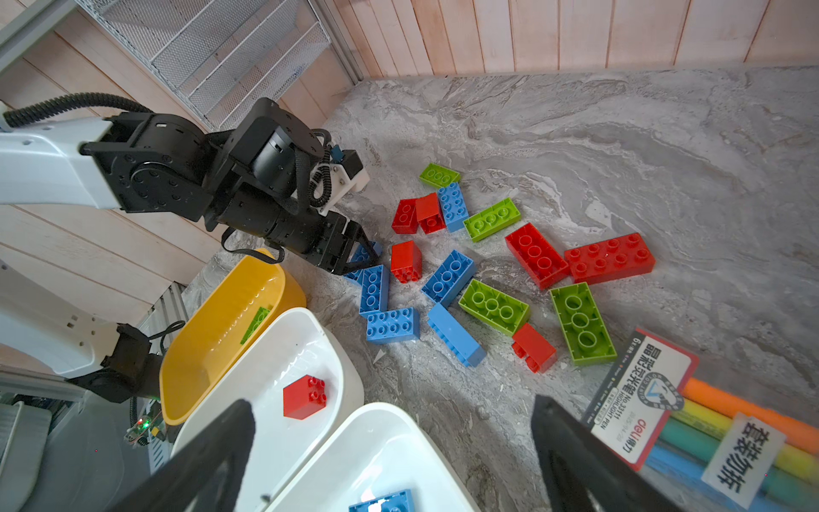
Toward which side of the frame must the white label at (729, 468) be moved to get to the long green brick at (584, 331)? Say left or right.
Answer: Left.
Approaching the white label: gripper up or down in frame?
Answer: Down.
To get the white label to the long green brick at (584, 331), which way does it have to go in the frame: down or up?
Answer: Up.
